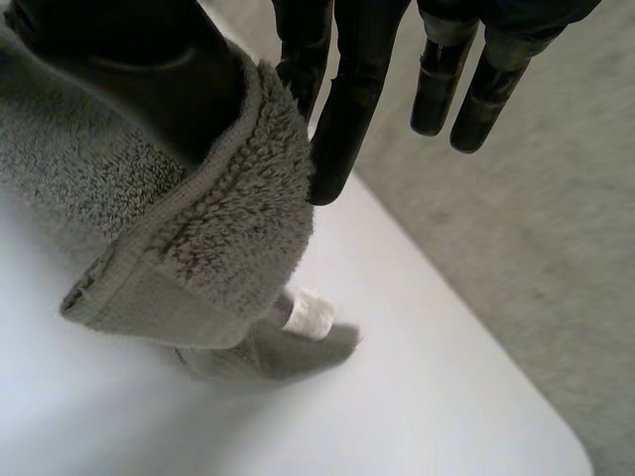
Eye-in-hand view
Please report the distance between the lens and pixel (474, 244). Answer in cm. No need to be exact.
68 centimeters.
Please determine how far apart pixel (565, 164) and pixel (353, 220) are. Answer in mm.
333 millimeters.
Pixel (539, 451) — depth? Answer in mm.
535 millimeters.
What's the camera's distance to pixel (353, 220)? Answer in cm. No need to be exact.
66 centimeters.
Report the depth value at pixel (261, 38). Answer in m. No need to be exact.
0.88 meters.
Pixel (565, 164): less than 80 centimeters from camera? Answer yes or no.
Yes.
